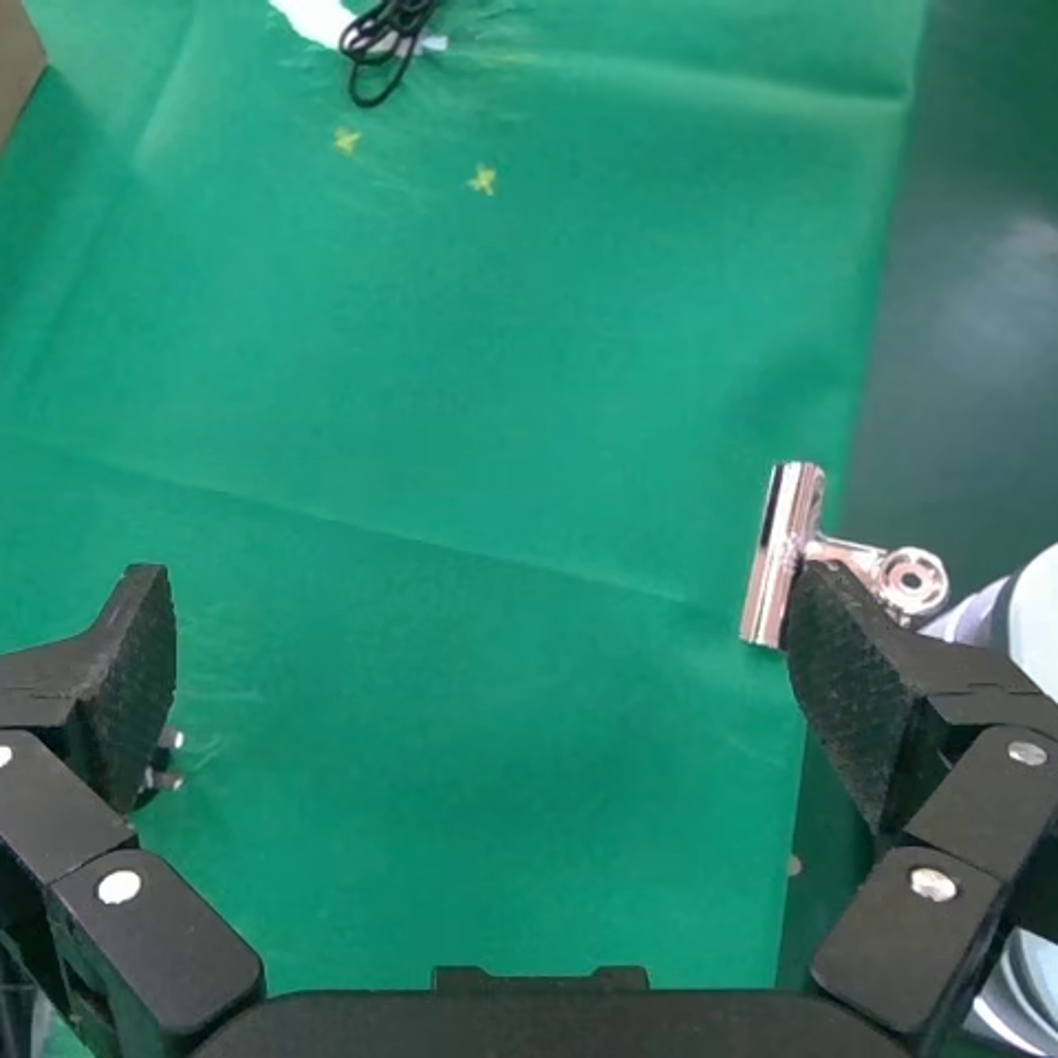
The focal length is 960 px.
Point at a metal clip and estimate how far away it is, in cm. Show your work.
Location: (907, 578)
Opposite edges: (757, 548), (948, 587)
Size in pixels = √((948 - 757)² + (587 - 548)²) = 195 px
Actual size ≈ 7.1 cm
Distance = focal length × actual size / size in pixels = 960 × 7.1 / 195 = 35.0 cm
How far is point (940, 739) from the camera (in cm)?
11.4
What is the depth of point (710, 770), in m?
0.346
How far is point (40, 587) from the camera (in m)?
0.374
